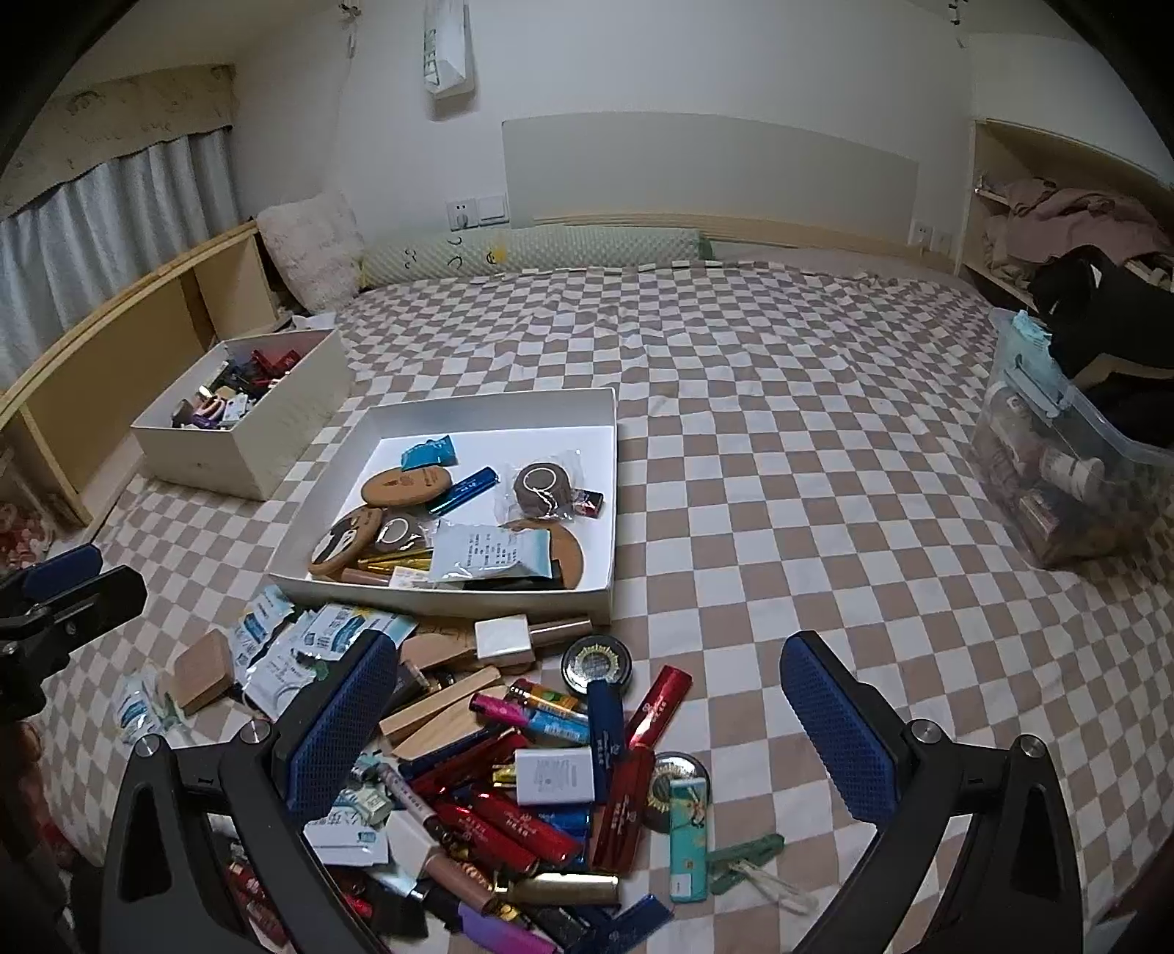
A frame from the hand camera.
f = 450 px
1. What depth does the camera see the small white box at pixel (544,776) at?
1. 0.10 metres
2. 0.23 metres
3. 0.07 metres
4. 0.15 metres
2.
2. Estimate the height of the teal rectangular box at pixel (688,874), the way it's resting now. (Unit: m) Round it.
0.04 metres
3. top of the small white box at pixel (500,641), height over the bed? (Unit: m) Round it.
0.03 metres
